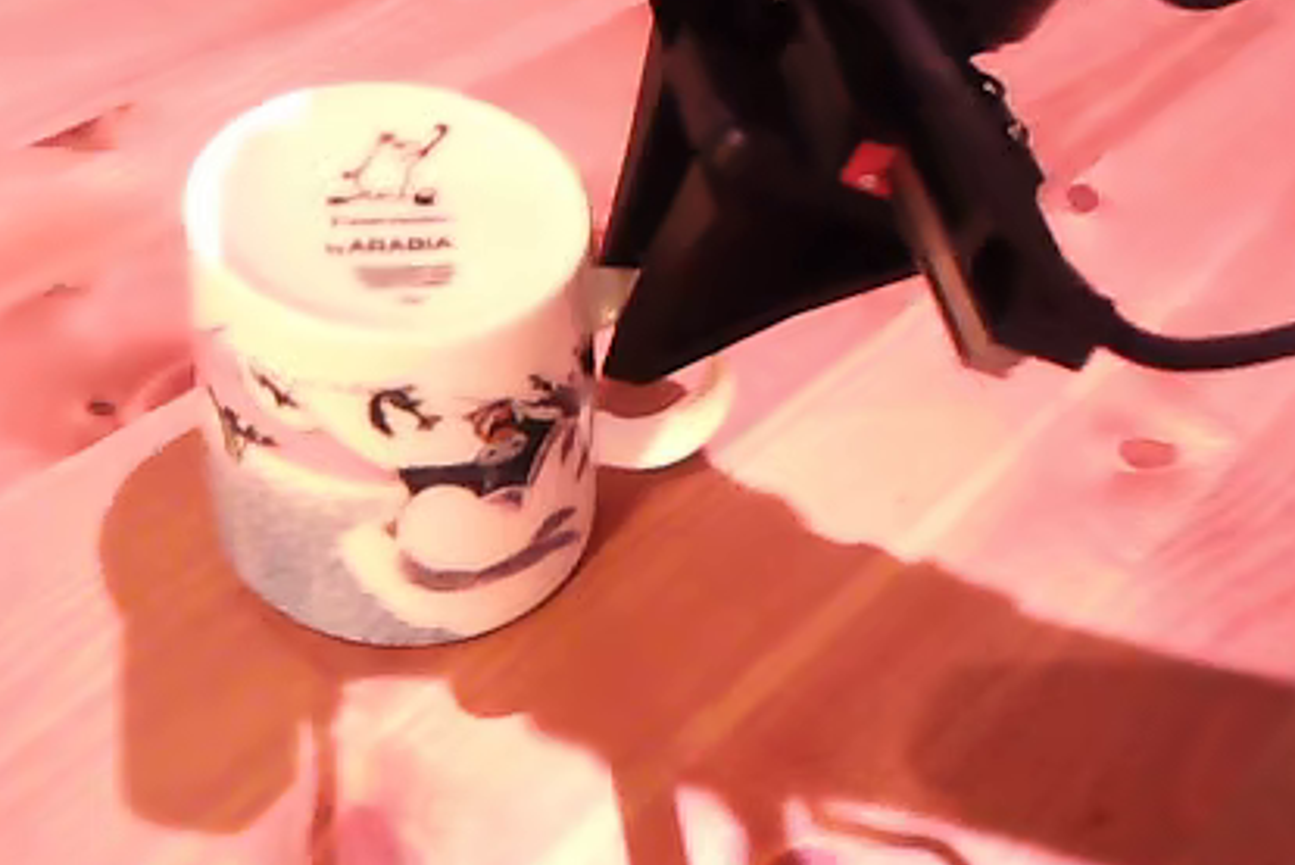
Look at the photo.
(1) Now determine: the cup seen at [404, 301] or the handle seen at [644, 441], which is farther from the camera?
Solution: The handle
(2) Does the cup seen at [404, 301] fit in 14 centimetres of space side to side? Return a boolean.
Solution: True
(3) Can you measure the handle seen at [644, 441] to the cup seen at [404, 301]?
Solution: 8.5 centimetres
